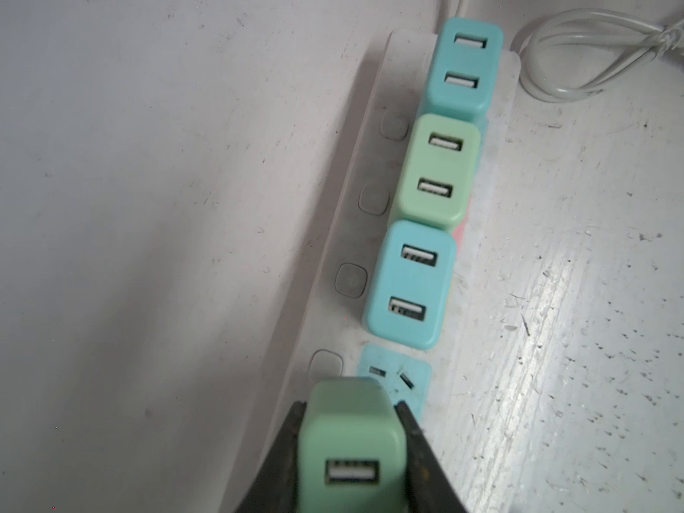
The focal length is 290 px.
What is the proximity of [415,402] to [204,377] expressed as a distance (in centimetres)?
12.3

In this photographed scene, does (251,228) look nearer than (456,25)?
No

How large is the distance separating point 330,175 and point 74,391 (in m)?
0.200

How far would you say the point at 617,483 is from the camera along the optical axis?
0.487ft

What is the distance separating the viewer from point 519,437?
0.512ft

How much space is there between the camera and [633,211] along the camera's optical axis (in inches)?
6.65

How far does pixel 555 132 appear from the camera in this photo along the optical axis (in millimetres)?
180

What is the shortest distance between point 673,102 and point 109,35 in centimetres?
39.9

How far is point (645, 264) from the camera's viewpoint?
0.164 metres

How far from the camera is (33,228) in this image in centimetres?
20.1

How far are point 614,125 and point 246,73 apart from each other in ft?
0.815

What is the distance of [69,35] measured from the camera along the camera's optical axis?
225mm

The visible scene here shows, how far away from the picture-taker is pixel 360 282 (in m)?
0.146

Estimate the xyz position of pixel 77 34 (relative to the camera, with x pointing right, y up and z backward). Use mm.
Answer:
(-205, 161, -224)

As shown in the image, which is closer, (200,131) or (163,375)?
(163,375)

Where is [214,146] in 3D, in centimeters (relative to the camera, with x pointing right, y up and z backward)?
(-8.7, 7.1, -19.9)

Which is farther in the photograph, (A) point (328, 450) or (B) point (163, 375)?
(B) point (163, 375)

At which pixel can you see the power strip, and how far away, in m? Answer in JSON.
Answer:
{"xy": [367, 146], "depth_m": 0.157}
